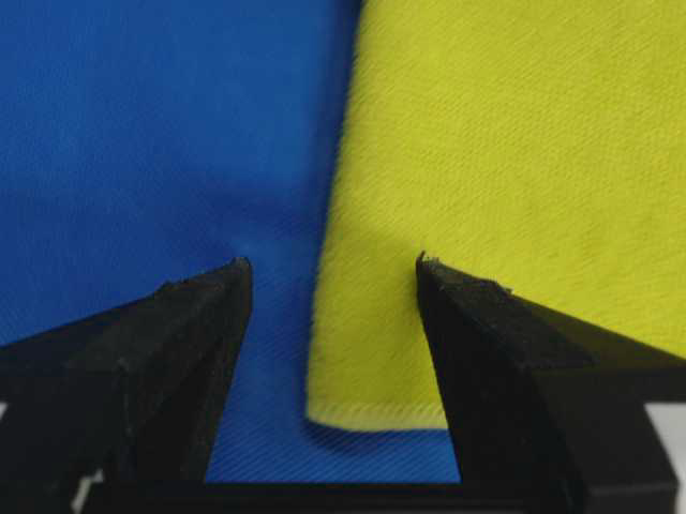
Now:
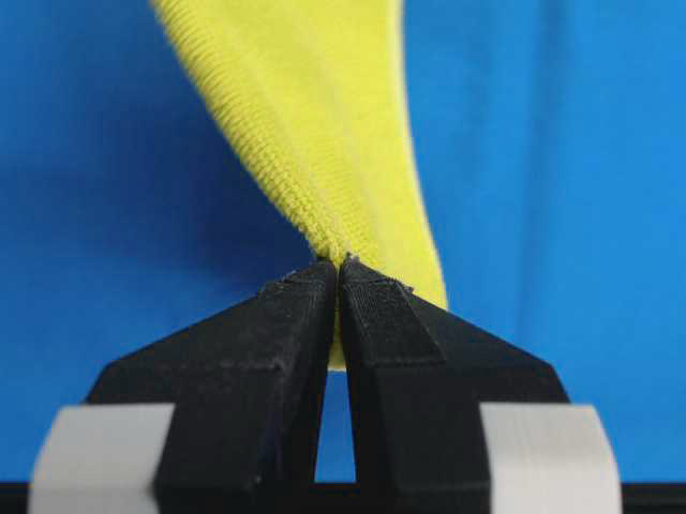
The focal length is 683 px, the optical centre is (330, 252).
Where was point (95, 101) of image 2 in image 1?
out of view
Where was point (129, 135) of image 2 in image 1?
out of view
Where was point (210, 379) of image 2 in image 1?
on the gripper
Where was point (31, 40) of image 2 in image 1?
out of view
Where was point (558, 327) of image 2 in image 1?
out of view
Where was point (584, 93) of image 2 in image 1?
out of view
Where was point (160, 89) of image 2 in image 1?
out of view
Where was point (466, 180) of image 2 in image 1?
out of view
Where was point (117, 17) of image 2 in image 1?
out of view
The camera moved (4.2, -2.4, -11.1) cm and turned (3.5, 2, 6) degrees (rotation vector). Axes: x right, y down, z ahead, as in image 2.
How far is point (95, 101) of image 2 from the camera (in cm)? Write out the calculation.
Same point in image 1: out of view, so can't triangulate
Estimated depth ≈ 27.1 cm
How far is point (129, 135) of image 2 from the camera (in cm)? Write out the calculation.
Same point in image 1: out of view, so can't triangulate
Estimated depth ≈ 27.1 cm
